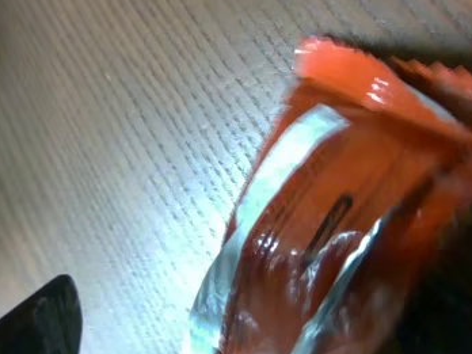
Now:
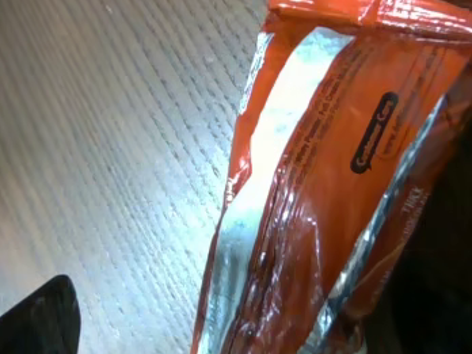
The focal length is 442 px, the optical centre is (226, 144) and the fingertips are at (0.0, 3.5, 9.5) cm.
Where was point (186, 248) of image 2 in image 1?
[186, 307]
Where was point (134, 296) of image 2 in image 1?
[137, 353]
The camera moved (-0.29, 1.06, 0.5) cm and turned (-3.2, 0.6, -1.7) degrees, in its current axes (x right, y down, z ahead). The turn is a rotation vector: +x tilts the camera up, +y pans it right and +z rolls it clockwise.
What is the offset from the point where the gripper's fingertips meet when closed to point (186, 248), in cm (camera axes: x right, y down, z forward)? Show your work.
Same point in image 1: (186, 307)
Lens distortion: small
Without the rotation = (186, 307) rotated by (3.2, -0.6, 1.7) degrees = (178, 278)
Shift in y = 278 - 248 = 30 px
Pixels from centre = 278 - 144 = 134 px
Depth = (focal length * move down - pixels from centre * move ahead) / shift = (442 * 1.06 - 134 * 0.5) / 30 = (468.52 - 67) / 30 = 401.52 / 30 = 13.4 cm
Right of the camera = (x - centre x) * depth / focal length = (186 - 226) * 13.4 / 442 = -1.2 cm
Down from the camera = (y - centre y) * depth / focal length = (248 - 144) * 13.4 / 442 = 3.2 cm
Offset = (right, down, depth) - fingertips = (-1.2, 3.2, 13.4) - (0.0, 3.5, 9.5) = (-1.2, -0.3, 3.9) cm
Would the fingertips close on that exact spot? no
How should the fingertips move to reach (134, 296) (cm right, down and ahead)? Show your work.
Same point in image 1: (137, 353)
Lens distortion: small
Without the rotation = (137, 353) rotated by (3.2, -0.6, 1.7) degrees = (129, 321)
Shift in y = 321 - 296 = 25 px
Pixels from centre = 321 - 144 = 177 px
Depth = (focal length * move down - pixels from centre * move ahead) / shift = (442 * 1.06 - 177 * 0.5) / 25 = (468.52 - 88.5) / 25 = 380.02 / 25 = 15.2 cm
Right of the camera = (x - centre x) * depth / focal length = (134 - 226) * 15.2 / 442 = -3.2 cm
Down from the camera = (y - centre y) * depth / focal length = (296 - 144) * 15.2 / 442 = 5.2 cm
Offset = (right, down, depth) - fingertips = (-3.2, 5.2, 15.2) - (0.0, 3.5, 9.5) = (-3.2, 1.7, 5.7) cm
Would the fingertips close on that exact spot? no
